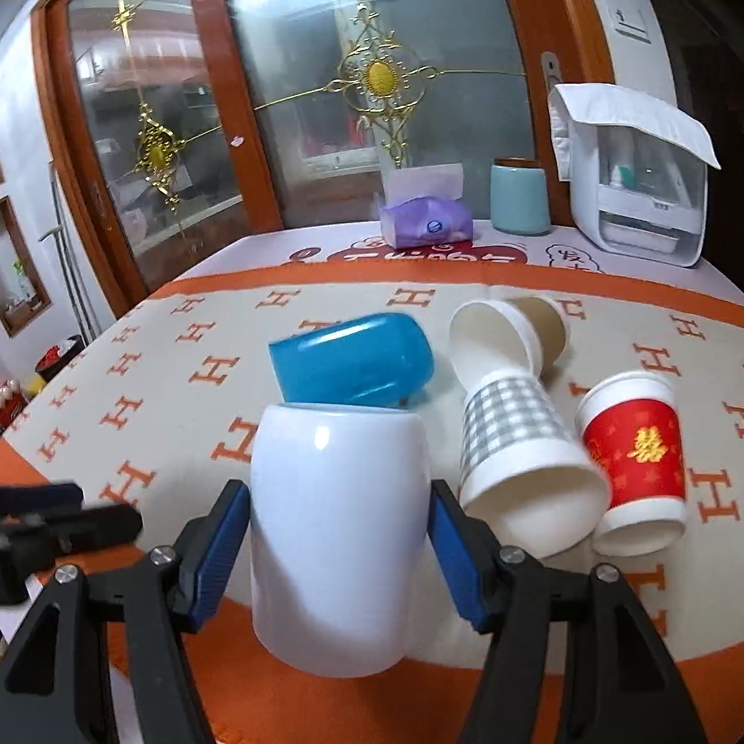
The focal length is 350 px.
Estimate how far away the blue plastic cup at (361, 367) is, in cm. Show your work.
Real size ≈ 10.1 cm
Opposite edges: (280, 388), (431, 350)
Size in pixels = sqrt((431 - 280)^2 + (388 - 350)^2) = 156 px
Distance from the camera = focal length * real size / size in pixels = 350 * 10.1 / 156 = 22.7 cm
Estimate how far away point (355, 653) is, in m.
0.09
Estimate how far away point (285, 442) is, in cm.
10.0
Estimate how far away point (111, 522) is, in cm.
10.9
